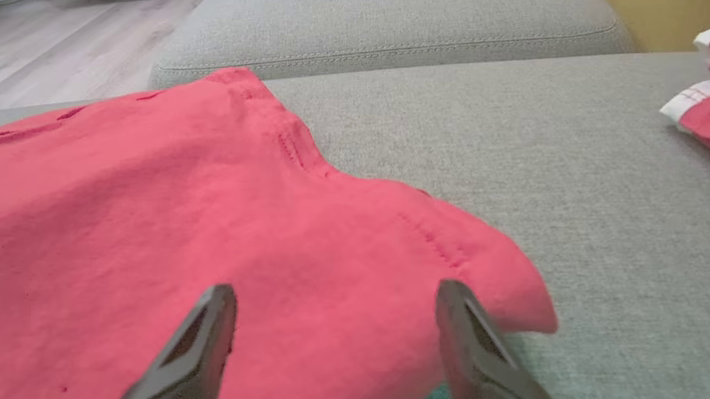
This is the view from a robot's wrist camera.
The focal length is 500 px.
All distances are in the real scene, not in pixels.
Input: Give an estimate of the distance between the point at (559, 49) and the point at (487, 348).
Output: About 512 mm apart.
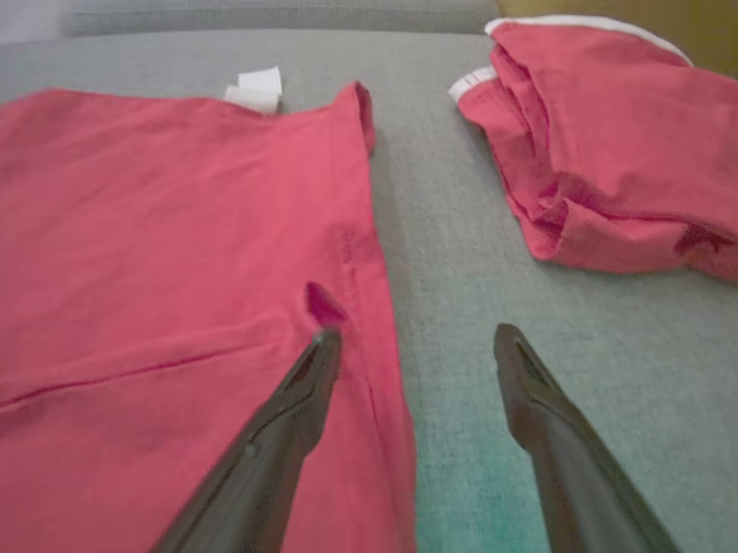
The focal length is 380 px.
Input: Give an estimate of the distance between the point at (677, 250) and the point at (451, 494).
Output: About 144 mm apart.
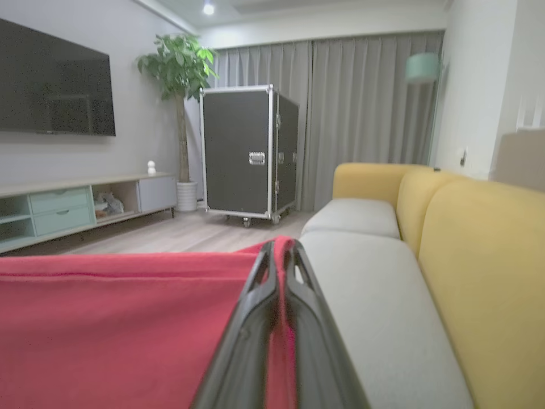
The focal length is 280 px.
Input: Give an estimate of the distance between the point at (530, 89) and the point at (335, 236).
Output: About 1142 mm apart.
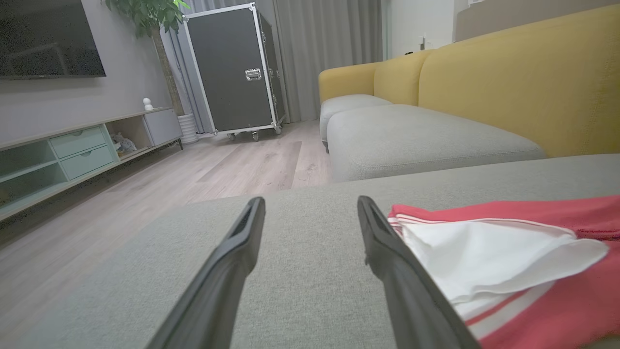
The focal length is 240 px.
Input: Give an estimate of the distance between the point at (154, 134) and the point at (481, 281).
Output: About 2797 mm apart.
